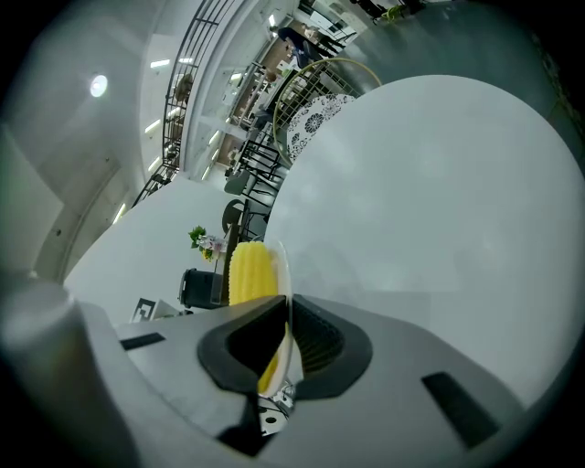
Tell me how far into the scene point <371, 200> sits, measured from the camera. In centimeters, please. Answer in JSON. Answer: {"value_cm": 14.9}
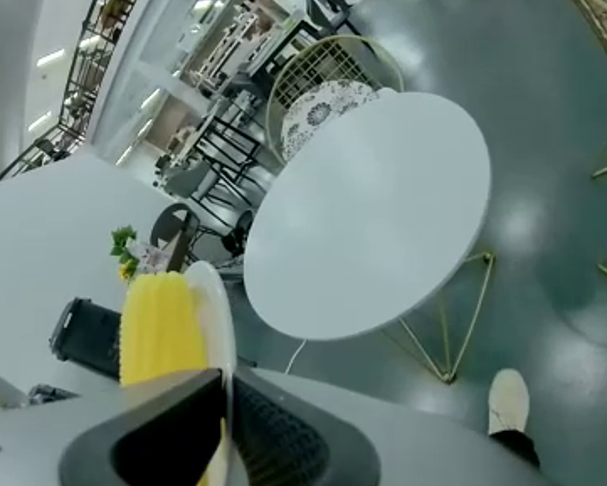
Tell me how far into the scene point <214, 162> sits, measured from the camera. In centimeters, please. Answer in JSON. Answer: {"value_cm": 231.7}
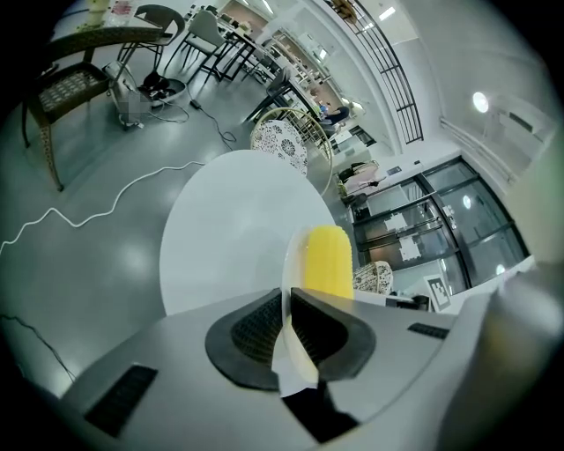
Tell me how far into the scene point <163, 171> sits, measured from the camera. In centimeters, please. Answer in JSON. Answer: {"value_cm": 61.3}
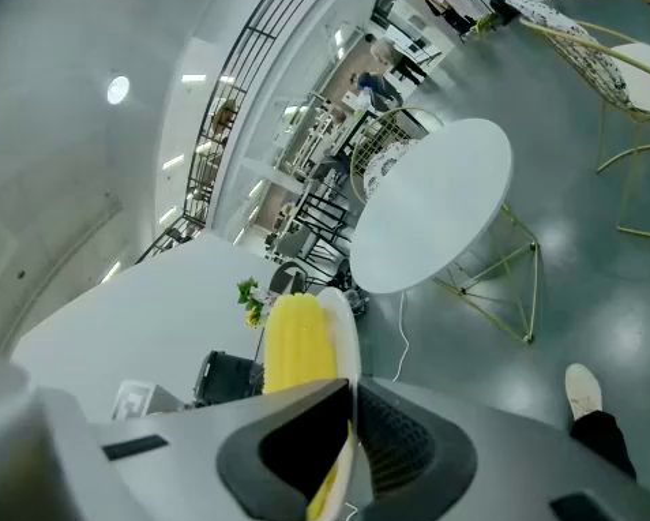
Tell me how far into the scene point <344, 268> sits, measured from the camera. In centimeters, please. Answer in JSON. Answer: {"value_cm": 202.1}
